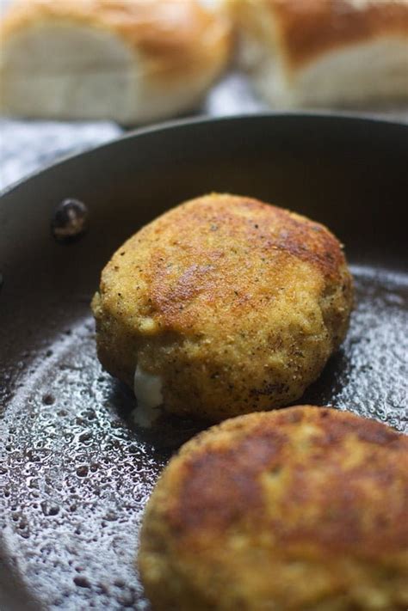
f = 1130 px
Measured across, the rivet on pan interior near [70, 221] comes to 14 mm.
From the image, the width of the golden fried patty near [222, 308] is estimated at 80 mm.
A gripper closing on the white melted cheese needs an opening of about 8 mm.
The estimated length of the white melted cheese is 17 mm.
As the crow flies, the golden fried patty near [222, 308] to the white melted cheese near [146, 397] is 37 mm.
